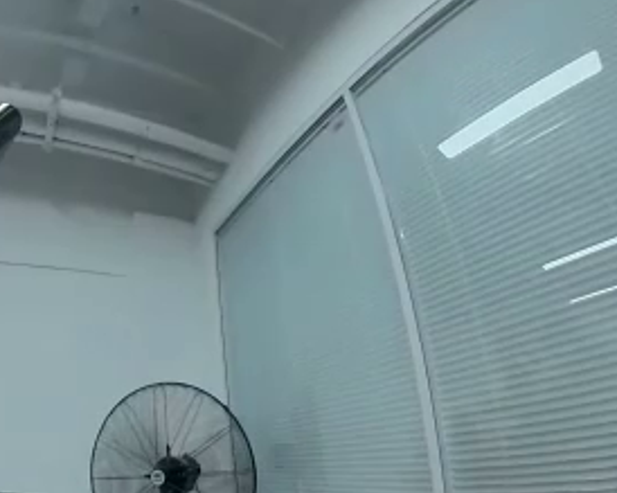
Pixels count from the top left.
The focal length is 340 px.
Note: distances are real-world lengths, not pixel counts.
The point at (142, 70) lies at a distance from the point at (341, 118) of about 140 cm.
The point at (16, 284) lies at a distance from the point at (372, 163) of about 168 cm.
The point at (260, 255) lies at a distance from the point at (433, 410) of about 106 cm.
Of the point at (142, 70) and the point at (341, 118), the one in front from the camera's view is the point at (341, 118).
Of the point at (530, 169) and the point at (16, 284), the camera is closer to the point at (530, 169).
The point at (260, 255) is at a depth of 159 cm.
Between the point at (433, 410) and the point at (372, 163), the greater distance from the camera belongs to the point at (372, 163).
